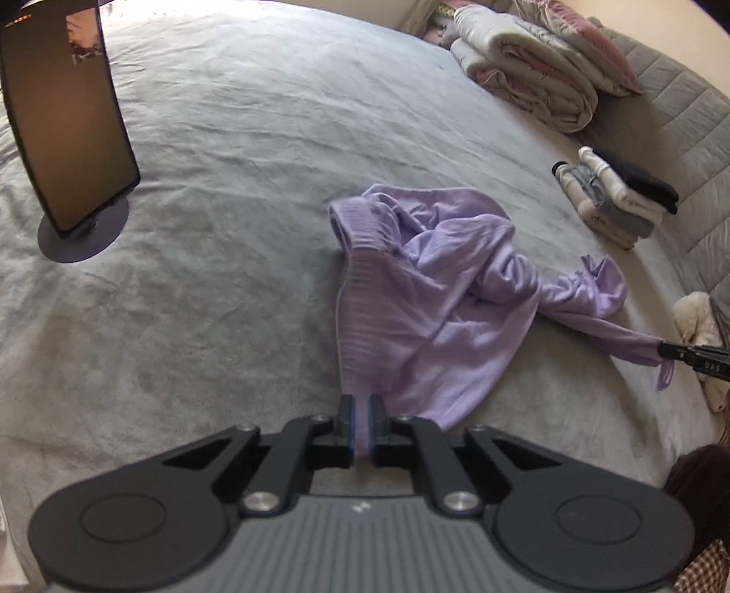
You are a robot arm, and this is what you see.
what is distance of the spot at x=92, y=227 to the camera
19.7 cm
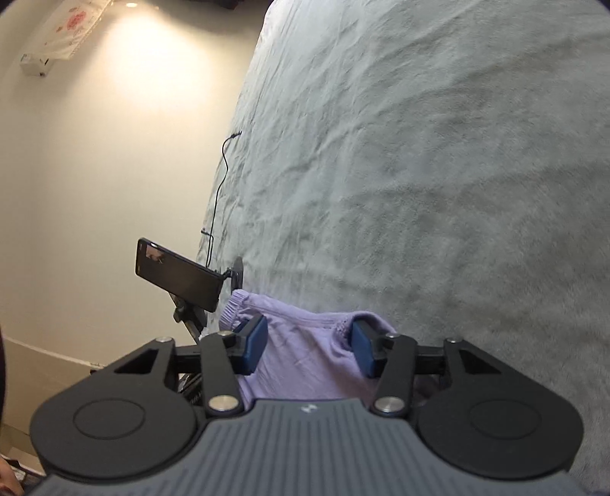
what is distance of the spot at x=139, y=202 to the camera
150.5 cm
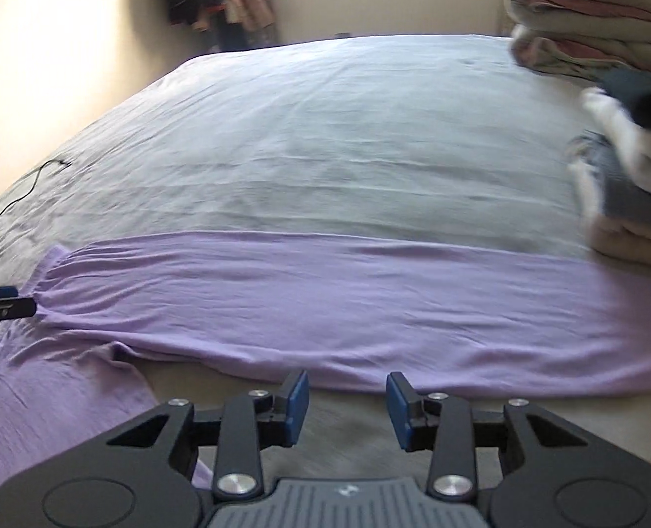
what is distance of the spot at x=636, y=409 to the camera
14.9 cm
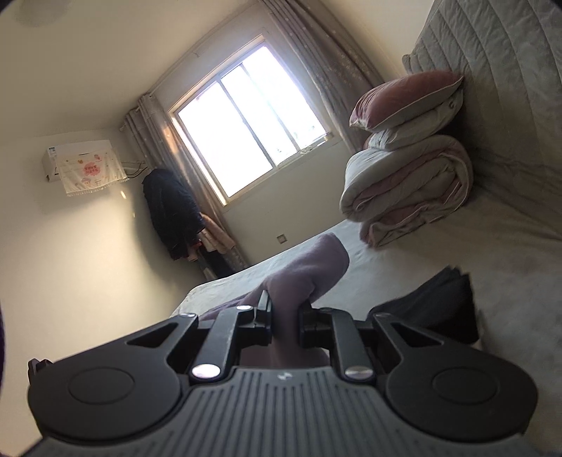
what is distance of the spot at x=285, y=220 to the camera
265.9 cm
